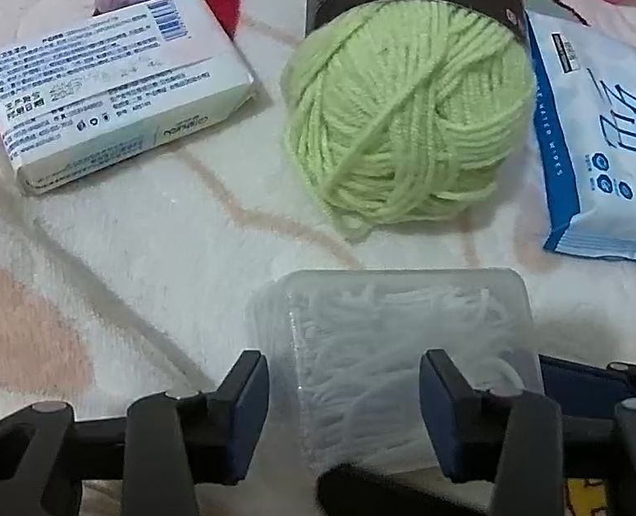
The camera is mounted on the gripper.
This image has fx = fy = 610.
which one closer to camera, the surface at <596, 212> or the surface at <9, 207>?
surface at <9, 207>
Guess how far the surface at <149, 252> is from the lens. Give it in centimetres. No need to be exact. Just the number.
17
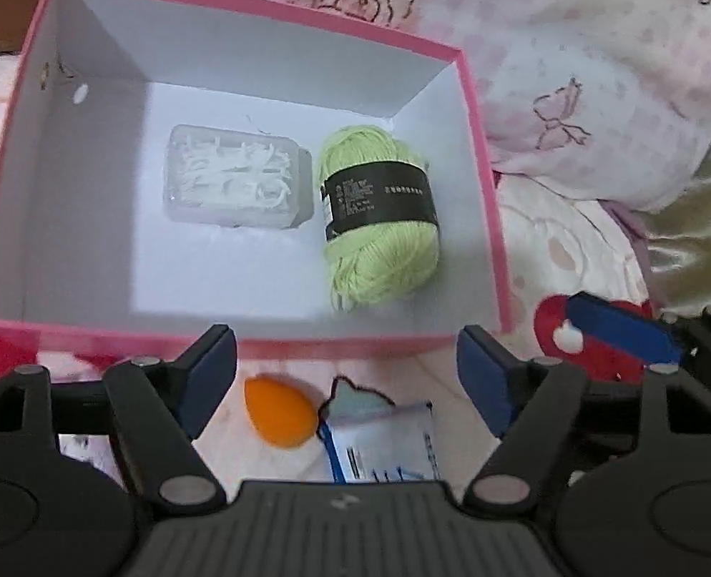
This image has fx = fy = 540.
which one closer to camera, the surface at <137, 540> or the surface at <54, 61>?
surface at <137, 540>
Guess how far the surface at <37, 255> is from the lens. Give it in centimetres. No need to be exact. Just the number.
29
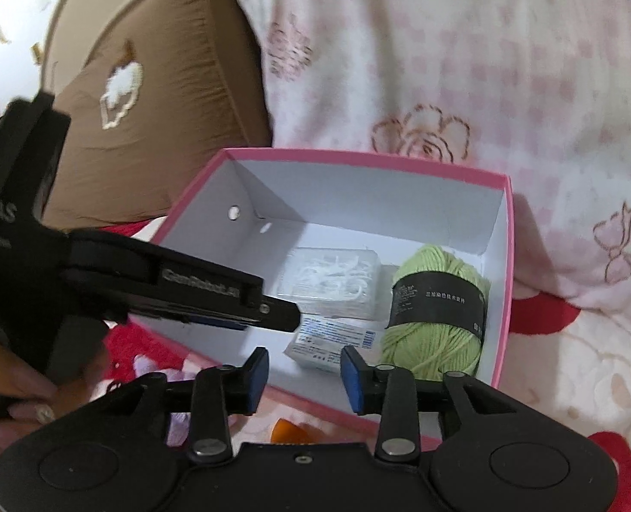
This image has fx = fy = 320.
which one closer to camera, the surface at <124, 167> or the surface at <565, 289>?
surface at <565, 289>
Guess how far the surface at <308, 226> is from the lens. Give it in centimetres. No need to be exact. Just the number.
37
